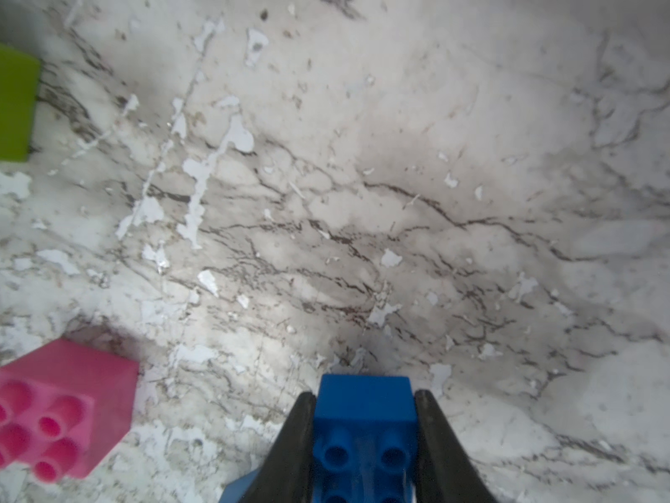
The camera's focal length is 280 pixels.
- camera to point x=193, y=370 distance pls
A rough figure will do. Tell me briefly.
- 114 mm from the camera.
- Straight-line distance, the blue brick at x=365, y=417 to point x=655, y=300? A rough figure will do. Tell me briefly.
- Estimated: 111 mm.
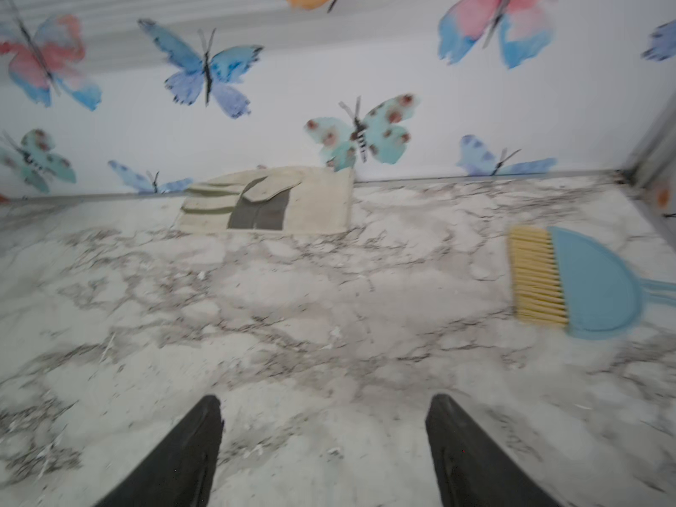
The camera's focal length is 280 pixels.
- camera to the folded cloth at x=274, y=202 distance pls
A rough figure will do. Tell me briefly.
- 409 mm from the camera.
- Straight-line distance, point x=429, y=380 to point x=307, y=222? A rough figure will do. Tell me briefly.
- Estimated: 221 mm.
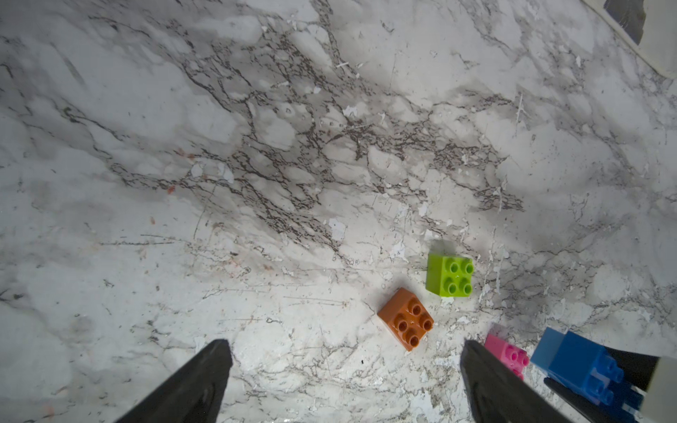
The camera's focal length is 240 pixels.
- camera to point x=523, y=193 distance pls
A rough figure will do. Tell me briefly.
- 252 mm from the camera.
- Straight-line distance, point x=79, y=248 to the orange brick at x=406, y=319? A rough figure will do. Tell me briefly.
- Estimated: 222 mm.
